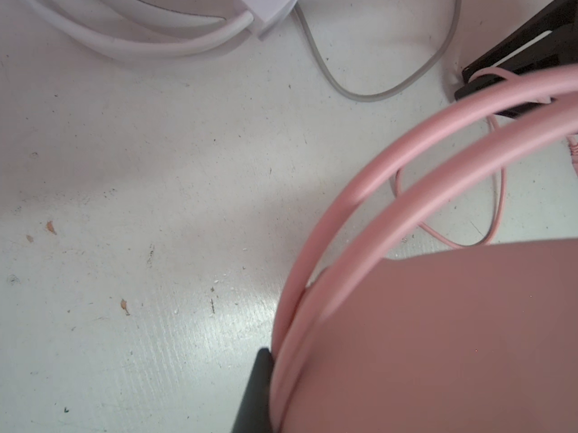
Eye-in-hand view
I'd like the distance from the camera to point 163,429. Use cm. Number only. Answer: 21.7
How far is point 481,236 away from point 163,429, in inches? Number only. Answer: 11.9
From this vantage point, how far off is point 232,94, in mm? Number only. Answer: 202
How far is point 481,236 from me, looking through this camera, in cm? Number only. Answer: 29.0
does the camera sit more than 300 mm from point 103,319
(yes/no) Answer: No.
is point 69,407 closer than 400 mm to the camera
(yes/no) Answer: Yes.
